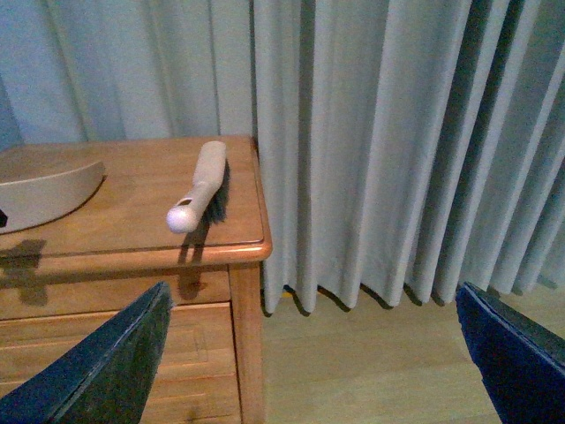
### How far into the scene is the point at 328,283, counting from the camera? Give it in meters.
The camera is 1.041 meters from the point at 328,283.

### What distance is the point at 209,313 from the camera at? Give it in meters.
The point at 209,313 sits about 0.446 meters away.

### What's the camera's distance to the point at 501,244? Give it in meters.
Depth: 1.018 meters.

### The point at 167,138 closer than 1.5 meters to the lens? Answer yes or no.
yes

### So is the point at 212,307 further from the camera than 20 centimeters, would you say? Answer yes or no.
yes

